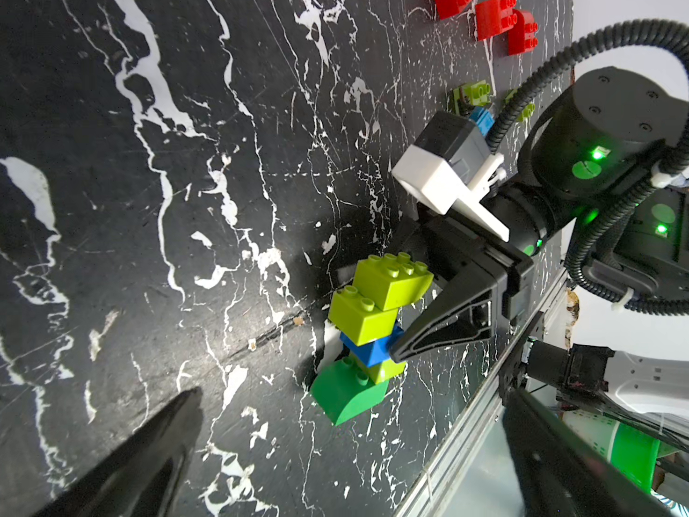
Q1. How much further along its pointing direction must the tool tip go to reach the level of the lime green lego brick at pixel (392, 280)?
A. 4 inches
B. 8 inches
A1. A.

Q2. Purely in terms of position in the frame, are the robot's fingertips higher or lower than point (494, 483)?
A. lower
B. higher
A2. B.

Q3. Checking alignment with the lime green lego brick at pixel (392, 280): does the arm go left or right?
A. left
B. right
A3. B.

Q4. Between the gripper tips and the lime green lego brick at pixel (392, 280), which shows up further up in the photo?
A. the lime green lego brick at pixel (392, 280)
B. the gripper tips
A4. A.

